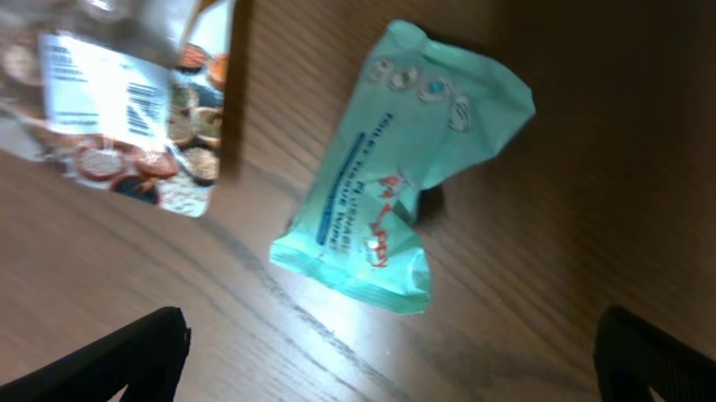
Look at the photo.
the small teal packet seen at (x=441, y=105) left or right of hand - Right.
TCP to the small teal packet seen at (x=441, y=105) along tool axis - 6.3 cm.
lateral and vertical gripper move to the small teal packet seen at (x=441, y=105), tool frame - Right by 3.0 cm, up by 4.5 cm.
